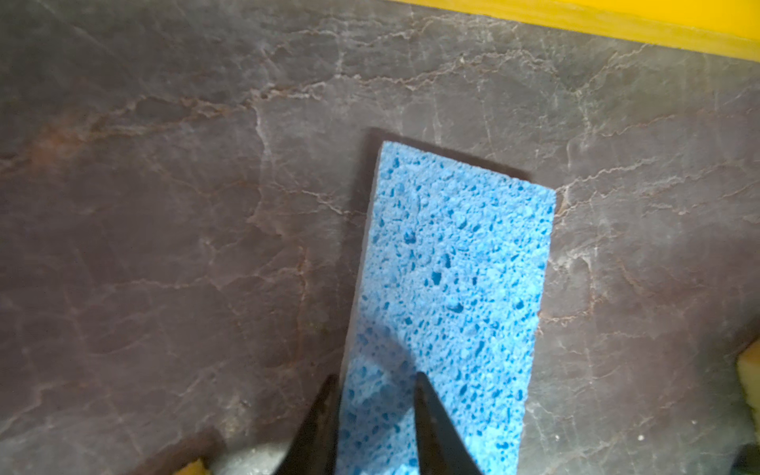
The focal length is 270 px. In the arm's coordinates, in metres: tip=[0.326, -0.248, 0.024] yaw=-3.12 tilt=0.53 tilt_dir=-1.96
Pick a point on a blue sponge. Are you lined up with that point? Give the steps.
Blue sponge: pixel (449, 285)
Spot straight below the gripper: (377, 386)
Offset right in the image ≈ 0.028 m
Offset up in the image ≈ 0.032 m
Image right, in the arm's axes = (cos(yaw), sin(yaw)) = (cos(-3.12), sin(-3.12)) = (-1.000, -0.022)
Image up, in the arm's axes = (-sin(yaw), cos(yaw)) = (0.022, -1.000)
Move = offset right · image right + offset up · image up = 0.028 · (-1.000, -0.022) + 0.032 · (0.022, -1.000) = (-0.027, -0.033) m
New position = tip + move = (0.326, -0.248) + (-0.027, -0.033) = (0.299, -0.281) m
Distance to move = √((-0.027)² + (-0.033)²) = 0.043 m
Lined up (within 0.02 m)? 0.043 ≥ 0.02, so no
